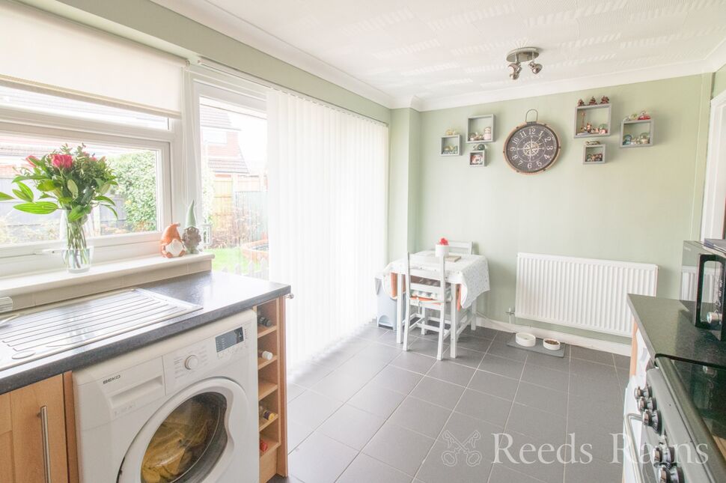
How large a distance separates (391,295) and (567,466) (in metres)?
1.85

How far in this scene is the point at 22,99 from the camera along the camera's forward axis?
148cm

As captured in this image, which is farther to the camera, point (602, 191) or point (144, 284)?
point (602, 191)

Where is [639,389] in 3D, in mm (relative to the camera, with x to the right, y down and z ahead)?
(862, 462, 1116)

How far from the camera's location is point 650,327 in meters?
1.32

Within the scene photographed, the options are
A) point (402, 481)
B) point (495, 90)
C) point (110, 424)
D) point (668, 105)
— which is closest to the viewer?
point (110, 424)

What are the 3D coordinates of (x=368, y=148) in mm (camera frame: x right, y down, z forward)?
(56, -926, 3574)

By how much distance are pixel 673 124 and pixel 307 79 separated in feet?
9.70

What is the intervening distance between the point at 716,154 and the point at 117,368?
152 inches

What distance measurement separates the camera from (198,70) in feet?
6.70

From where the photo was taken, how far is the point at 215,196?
7.72 ft

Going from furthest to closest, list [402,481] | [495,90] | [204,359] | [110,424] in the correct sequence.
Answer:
[495,90]
[402,481]
[204,359]
[110,424]

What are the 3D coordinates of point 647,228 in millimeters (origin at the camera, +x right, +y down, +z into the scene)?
(2406, -108, 3033)

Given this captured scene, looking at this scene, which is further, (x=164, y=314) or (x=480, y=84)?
(x=480, y=84)

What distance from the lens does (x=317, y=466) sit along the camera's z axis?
1.88 meters

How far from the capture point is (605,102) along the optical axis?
3039mm

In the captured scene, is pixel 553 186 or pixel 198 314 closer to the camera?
pixel 198 314

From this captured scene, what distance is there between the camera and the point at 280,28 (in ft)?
7.16

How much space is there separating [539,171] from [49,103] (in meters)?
3.55

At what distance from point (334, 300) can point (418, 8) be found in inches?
90.4

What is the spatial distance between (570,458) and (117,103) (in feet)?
9.74

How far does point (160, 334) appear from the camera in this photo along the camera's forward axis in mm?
1220

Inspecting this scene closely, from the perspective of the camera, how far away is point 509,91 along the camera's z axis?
345 centimetres
